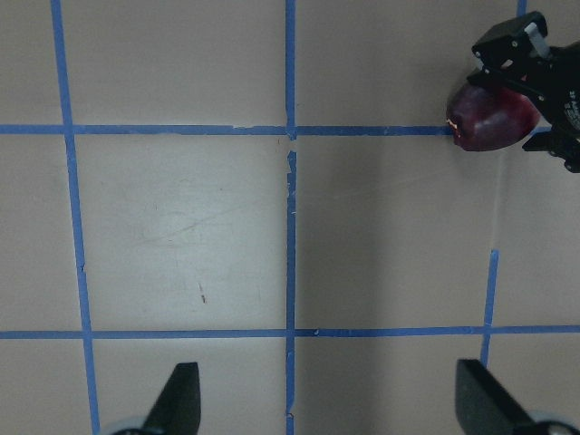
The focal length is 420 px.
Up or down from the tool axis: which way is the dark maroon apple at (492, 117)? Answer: up
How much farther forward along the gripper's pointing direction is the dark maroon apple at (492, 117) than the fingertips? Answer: 26.4 cm
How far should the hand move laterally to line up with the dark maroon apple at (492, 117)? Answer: right by 17.9 cm
